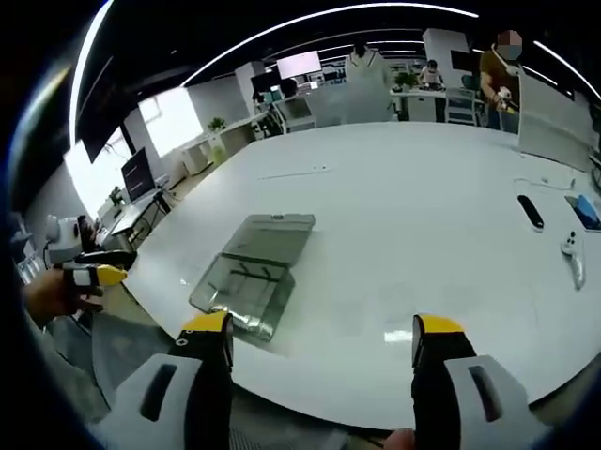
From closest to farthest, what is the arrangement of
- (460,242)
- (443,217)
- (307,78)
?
1. (460,242)
2. (443,217)
3. (307,78)

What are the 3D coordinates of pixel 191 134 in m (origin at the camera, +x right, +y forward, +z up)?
(-3.252, 3.971, 2.433)

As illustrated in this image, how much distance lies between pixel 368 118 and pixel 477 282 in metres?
1.174

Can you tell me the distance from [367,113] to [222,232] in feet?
3.631

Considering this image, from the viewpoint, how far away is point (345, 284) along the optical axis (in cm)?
29.2

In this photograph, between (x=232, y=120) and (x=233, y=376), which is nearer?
(x=233, y=376)

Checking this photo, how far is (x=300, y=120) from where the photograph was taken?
210.2cm

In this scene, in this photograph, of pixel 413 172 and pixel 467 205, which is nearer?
pixel 467 205

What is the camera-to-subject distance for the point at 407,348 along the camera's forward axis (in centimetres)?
19.4

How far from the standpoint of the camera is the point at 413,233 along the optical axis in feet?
1.079

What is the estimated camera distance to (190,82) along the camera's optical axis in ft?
11.342

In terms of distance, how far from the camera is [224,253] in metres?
0.354

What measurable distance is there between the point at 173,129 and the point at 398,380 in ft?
18.310

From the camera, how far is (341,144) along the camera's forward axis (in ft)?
2.506

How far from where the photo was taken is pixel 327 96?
3.457 ft

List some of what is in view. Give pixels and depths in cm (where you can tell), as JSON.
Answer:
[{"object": "white table", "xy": [414, 217], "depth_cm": 36.0}, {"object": "window", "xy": [168, 127]}]

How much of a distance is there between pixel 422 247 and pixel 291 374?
28.0cm

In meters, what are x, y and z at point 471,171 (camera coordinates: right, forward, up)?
(0.455, 0.429, 0.166)
